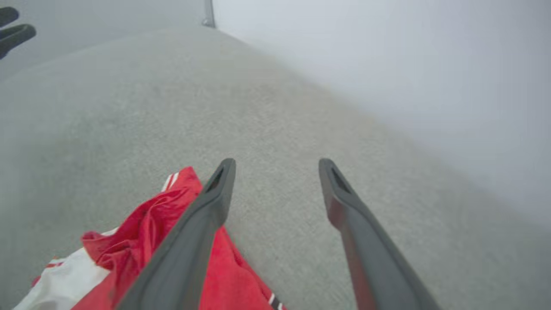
Question: Depth to the spot at pixel (165, 173), please.
1. 0.159 m 2. 0.105 m 3. 0.069 m 4. 0.241 m
Answer: 4. 0.241 m

Question: Depth to the garment at (146, 232), please.
1. 0.254 m 2. 0.398 m 3. 0.104 m 4. 0.162 m
Answer: 4. 0.162 m

Question: Depth to the spot at pixel (289, 249), please.
1. 0.372 m 2. 0.105 m 3. 0.056 m 4. 0.198 m
Answer: 4. 0.198 m

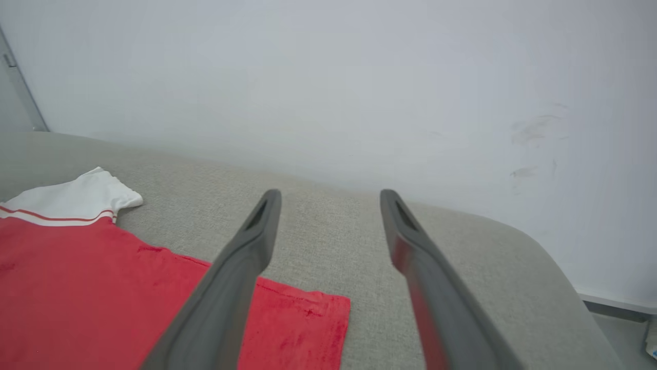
Question: Depth to the pale wall at (333, 77), please.
1. 0.509 m 2. 1.095 m 3. 2.356 m 4. 5.068 m
Answer: 1. 0.509 m

Question: Depth to the spot at pixel (504, 222), please.
1. 0.573 m 2. 0.362 m
Answer: 1. 0.573 m

Question: Depth to the garment at (103, 288), please.
1. 0.226 m 2. 0.109 m
Answer: 1. 0.226 m

